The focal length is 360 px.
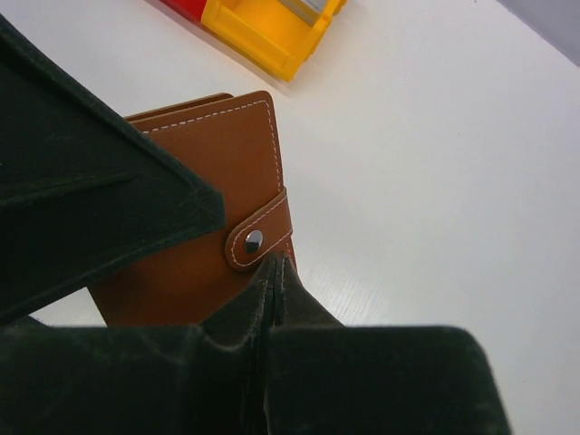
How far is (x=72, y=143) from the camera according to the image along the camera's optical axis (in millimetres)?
85

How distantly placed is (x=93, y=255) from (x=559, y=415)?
57.8 cm

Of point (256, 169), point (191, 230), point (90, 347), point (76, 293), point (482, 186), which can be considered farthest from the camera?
point (482, 186)

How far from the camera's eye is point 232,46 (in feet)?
1.406

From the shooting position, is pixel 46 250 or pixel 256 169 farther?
pixel 256 169

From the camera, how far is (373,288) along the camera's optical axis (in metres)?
0.418

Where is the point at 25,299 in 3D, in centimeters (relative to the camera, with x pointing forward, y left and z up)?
(7.8, 5.9, -1.8)

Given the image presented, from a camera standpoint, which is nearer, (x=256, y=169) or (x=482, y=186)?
(x=256, y=169)

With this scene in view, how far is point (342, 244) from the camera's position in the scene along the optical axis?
418 millimetres

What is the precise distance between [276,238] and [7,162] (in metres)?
0.094

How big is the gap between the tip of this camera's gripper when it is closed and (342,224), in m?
0.281

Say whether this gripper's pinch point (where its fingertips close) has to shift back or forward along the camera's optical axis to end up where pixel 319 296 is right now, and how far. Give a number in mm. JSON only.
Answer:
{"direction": "forward", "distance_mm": 251}

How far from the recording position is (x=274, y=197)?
0.145 m

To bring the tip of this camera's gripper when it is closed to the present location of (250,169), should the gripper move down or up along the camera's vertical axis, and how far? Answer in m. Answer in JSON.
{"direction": "up", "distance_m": 0.038}

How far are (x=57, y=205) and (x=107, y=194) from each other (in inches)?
0.46

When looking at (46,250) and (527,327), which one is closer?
(46,250)

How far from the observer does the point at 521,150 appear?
0.509 meters

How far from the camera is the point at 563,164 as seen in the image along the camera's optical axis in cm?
52.4

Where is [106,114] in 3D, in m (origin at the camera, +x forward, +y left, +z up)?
(0.086, 0.046, 0.026)

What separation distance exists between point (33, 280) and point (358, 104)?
433 millimetres

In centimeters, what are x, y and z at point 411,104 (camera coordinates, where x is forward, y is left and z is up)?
(47.7, -16.1, 15.5)

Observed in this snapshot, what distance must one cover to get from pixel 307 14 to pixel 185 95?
187 millimetres

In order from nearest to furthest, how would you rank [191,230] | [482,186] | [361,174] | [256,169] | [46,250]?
1. [46,250]
2. [191,230]
3. [256,169]
4. [361,174]
5. [482,186]

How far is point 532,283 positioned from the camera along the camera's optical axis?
47.2 centimetres

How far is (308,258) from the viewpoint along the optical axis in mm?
405

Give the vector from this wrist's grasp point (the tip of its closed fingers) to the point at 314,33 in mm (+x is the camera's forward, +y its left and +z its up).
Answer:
(229, -30, 218)

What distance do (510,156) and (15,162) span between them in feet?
1.869
